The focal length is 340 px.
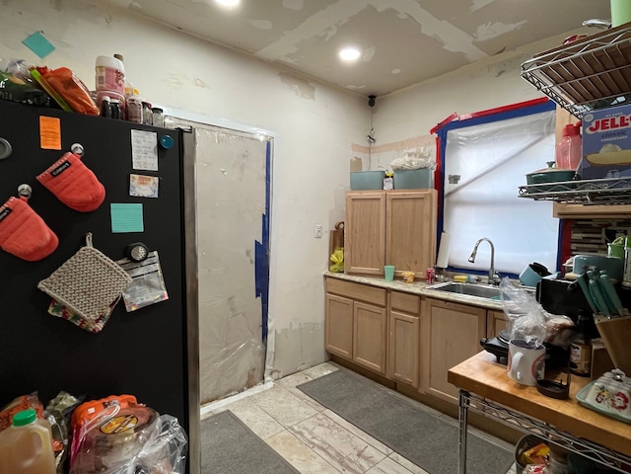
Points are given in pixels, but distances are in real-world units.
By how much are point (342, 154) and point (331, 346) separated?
1903 millimetres

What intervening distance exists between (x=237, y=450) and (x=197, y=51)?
268cm

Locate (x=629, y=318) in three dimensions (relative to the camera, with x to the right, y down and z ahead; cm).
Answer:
(90, 23, 96)

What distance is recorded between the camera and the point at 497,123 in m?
2.70

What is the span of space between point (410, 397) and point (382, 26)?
2.75 m

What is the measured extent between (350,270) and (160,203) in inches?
85.8

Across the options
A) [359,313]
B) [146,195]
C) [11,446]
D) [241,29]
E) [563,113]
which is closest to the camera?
[11,446]

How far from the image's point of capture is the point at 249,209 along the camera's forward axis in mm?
2701

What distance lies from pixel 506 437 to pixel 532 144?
6.75 feet

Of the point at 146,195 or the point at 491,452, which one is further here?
the point at 491,452

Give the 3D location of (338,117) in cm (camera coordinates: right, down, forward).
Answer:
(23, -118, 332)

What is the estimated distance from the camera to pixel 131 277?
45.9 inches

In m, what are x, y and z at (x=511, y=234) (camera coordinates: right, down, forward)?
(1.54, -0.02, 2.64)

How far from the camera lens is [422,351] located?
8.29 ft

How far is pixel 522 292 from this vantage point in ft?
4.47

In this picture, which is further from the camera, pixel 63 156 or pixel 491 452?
pixel 491 452

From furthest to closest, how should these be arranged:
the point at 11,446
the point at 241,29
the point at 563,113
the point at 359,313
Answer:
the point at 359,313, the point at 241,29, the point at 563,113, the point at 11,446

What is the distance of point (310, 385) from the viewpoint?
2889mm

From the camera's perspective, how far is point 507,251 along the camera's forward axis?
267cm

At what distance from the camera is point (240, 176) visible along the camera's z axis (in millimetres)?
2625

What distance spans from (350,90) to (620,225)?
8.02 feet

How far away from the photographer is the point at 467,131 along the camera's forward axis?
2.88 m

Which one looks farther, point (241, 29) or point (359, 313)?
point (359, 313)
